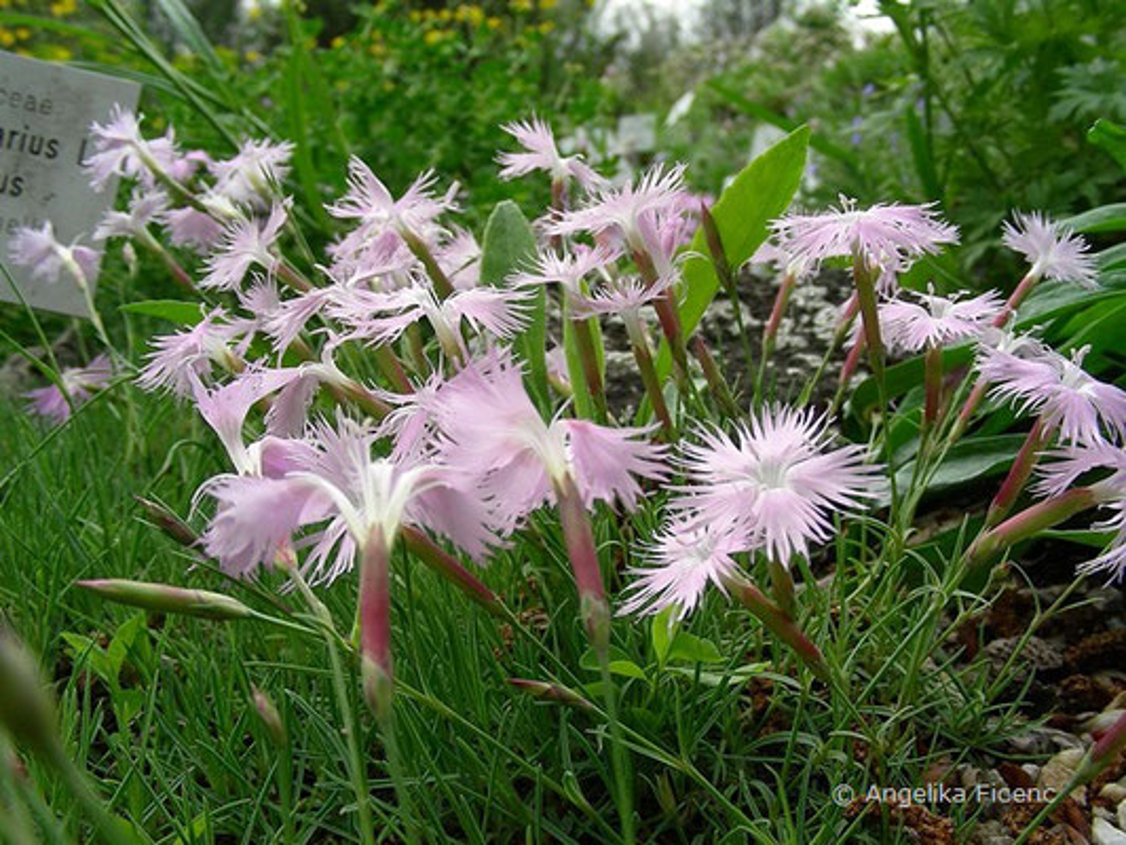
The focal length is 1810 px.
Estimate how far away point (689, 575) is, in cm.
26.3
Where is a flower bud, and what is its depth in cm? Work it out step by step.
Position in the image: (167, 598)
Endpoints: (77, 584), (250, 611)
Size in the image = √((250 − 77)² + (611 − 584)²) = 175 px
Actual size ≈ 2.4 cm
Distance = focal length × actual size ÷ size in the image = 1810 × 2.4 ÷ 175 = 24.8 cm
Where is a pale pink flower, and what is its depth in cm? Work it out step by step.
Position in the image: (339, 505)
Endpoints: (212, 520), (474, 495)
Size in the image = √((474 − 212)² + (520 − 495)²) = 263 px
Actual size ≈ 3.5 cm
Distance = focal length × actual size ÷ size in the image = 1810 × 3.5 ÷ 263 = 24.1 cm
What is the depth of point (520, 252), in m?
0.350
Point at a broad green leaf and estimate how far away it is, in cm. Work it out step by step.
Position in the image: (740, 224)
Endpoints: (658, 372), (803, 127)
Size in the image = √((803 − 658)² + (372 − 127)²) = 285 px
Actual size ≈ 5.2 cm
Distance = focal length × actual size ÷ size in the image = 1810 × 5.2 ÷ 285 = 33.0 cm
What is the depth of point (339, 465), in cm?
25.2
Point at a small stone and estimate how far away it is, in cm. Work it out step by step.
Position in the image: (1044, 742)
Endpoints: (1010, 742), (1080, 740)
Size in the image = √((1080 − 1010)² + (742 − 740)²) = 70 px
Actual size ≈ 1.3 cm
Distance = focal length × actual size ÷ size in the image = 1810 × 1.3 ÷ 70 = 33.6 cm
